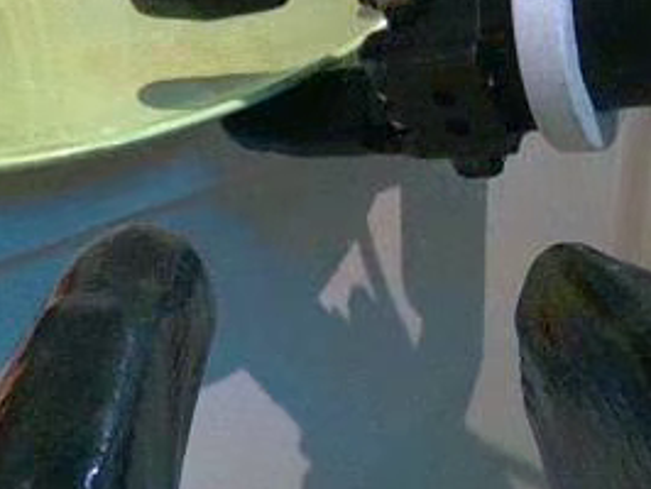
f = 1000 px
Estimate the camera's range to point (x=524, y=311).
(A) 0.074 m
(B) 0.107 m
B
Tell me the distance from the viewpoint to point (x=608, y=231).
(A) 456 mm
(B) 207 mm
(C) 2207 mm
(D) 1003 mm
A
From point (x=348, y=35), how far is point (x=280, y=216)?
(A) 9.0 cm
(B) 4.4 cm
A
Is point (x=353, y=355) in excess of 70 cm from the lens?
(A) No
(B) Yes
A
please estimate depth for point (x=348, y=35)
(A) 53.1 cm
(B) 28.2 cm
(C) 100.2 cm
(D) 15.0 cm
B
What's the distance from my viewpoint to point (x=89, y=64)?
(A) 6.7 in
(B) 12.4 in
B
